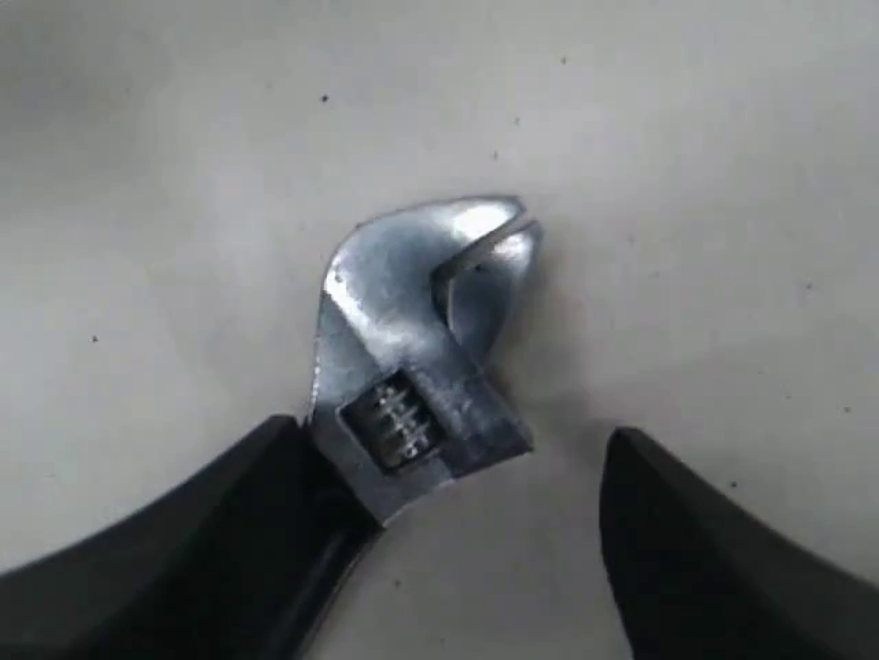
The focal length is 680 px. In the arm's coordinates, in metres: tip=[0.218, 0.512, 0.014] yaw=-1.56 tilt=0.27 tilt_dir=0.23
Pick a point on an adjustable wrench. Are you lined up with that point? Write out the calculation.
Adjustable wrench: pixel (414, 358)
Spot straight below the gripper: (446, 493)
Offset right in the picture ≈ -0.006 m
Offset up in the picture ≈ 0.025 m
Picture right, in the arm's axes = (cos(yaw), sin(yaw)) = (cos(-1.56), sin(-1.56)) = (0.011, -1.000)
Picture up, in the arm's axes = (-sin(yaw), cos(yaw)) = (1.000, 0.011)
Move = offset right × picture right + offset up × picture up = -0.006 × (0.011, -1.000) + 0.025 × (1.000, 0.011) = (0.025, 0.006) m
Target = tip + move = (0.218, 0.512) + (0.025, 0.006) = (0.243, 0.518) m
Length of the move = √(0.025² + 0.006²) = 0.026 m
Lined up (within 0.02 m)? 0.026 ≥ 0.02, so no
